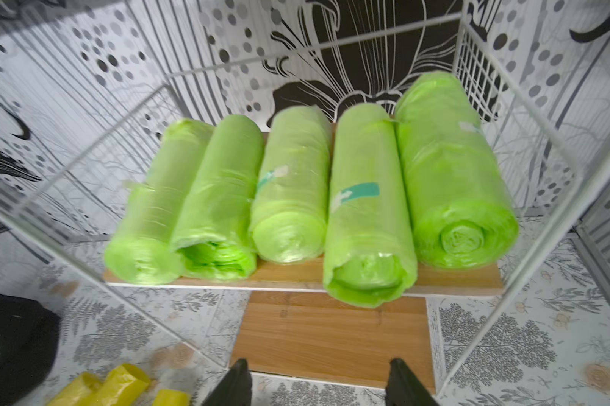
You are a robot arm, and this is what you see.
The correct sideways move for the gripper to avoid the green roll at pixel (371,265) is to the left.
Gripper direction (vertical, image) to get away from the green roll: down.
